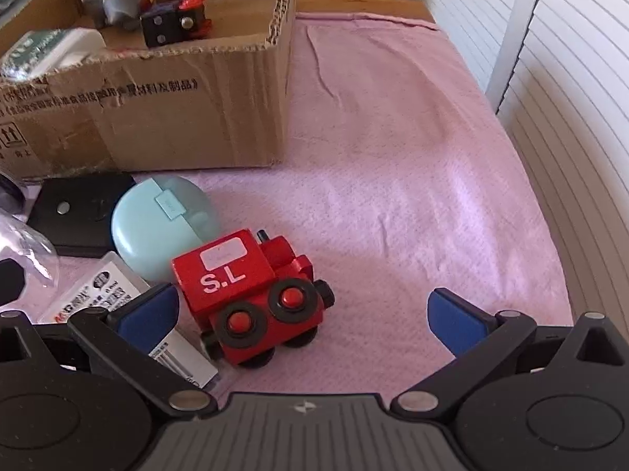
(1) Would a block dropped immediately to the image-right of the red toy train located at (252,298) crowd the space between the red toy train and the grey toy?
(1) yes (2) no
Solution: 2
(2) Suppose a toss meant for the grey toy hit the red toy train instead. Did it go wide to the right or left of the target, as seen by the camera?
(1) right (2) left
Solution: 1
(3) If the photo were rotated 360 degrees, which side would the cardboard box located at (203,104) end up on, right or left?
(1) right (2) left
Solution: 2
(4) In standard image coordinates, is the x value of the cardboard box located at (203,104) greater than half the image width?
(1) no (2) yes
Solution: 1
